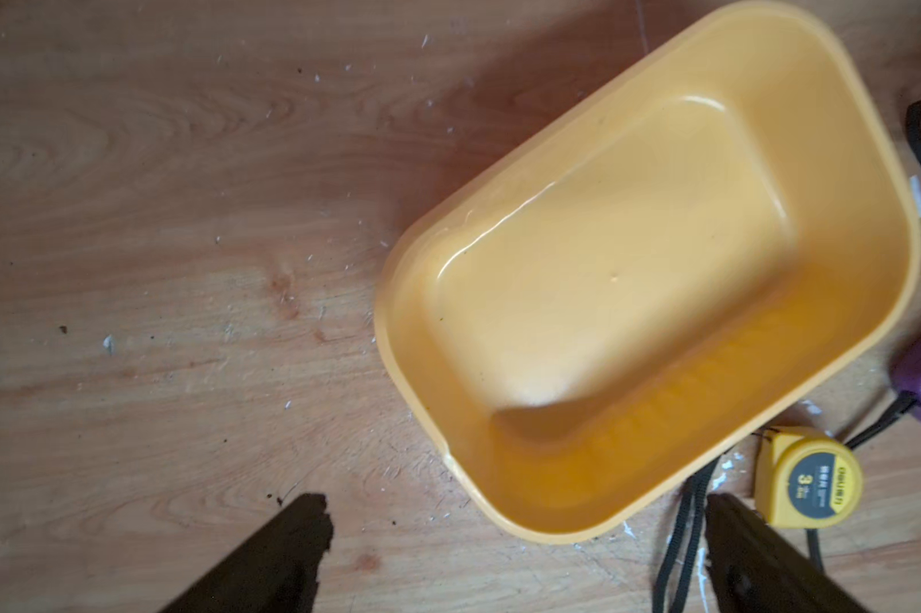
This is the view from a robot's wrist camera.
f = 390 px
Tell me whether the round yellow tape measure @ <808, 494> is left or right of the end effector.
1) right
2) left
1)
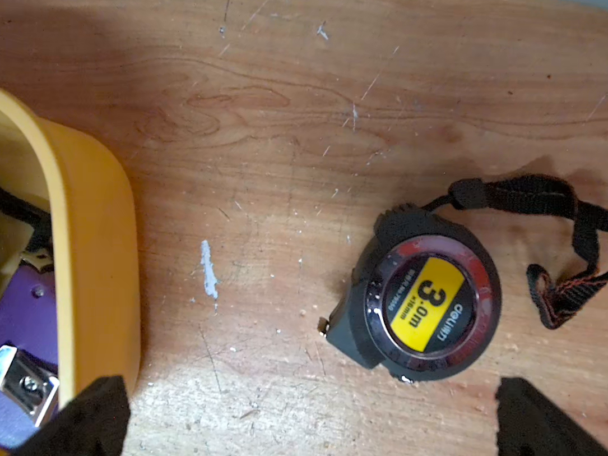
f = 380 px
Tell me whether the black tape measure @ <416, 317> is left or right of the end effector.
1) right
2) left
1)
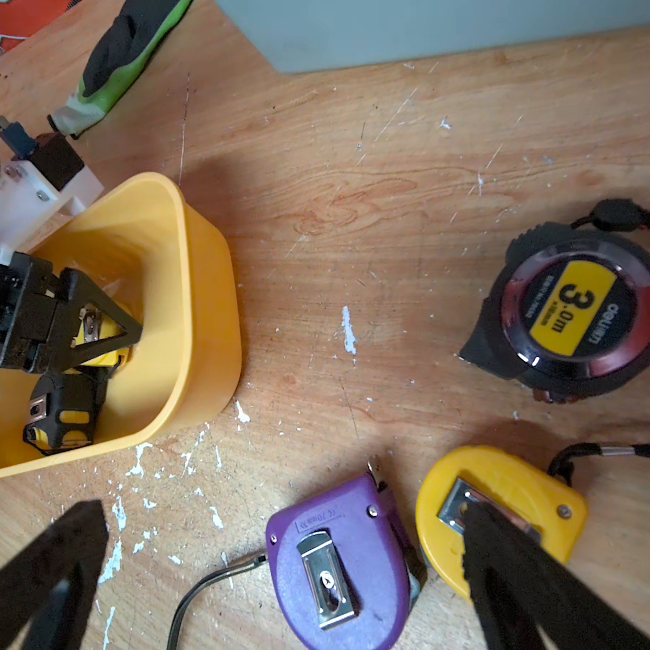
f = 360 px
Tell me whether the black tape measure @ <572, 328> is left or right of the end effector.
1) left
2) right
2)
